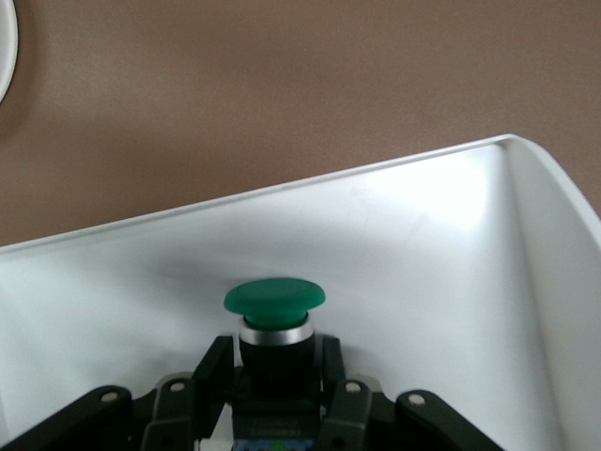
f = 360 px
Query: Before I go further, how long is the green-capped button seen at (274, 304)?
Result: 0.037 meters
